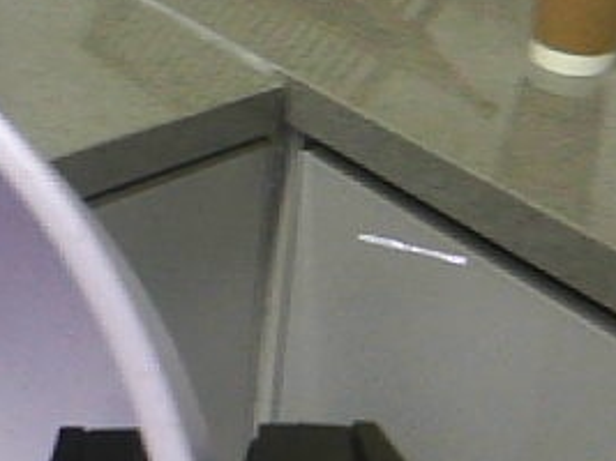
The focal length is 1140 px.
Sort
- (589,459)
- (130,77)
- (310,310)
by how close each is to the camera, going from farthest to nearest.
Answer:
(310,310), (130,77), (589,459)

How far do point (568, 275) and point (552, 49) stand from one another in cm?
23.2

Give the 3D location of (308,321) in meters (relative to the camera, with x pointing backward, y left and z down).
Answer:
(-0.956, 0.000, 0.076)

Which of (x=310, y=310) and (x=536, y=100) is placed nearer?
(x=536, y=100)

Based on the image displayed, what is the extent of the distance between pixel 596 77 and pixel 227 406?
1.374ft

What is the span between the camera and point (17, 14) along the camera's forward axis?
929 millimetres

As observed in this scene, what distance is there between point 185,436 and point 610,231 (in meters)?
0.645

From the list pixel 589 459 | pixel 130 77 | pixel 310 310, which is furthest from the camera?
pixel 310 310

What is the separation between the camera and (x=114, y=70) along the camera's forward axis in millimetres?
855

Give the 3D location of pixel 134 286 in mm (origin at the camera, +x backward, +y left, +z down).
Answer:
(-97, 15, 5)

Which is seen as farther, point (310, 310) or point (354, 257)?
point (310, 310)

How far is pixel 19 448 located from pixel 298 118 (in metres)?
0.734

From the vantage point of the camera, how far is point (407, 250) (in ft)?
2.750

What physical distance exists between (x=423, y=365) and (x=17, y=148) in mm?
787

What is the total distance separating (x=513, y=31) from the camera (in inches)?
37.69

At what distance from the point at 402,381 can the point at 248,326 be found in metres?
0.162

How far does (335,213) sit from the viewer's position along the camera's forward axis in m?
0.883

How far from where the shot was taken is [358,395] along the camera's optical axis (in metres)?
0.939

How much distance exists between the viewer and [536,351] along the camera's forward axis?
778 mm

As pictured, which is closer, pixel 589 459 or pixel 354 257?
pixel 589 459

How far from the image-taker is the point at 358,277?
890 millimetres

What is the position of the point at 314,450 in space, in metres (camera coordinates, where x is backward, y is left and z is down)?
(-0.110, -0.001, 0.021)

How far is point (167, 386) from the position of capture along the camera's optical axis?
9.5 centimetres
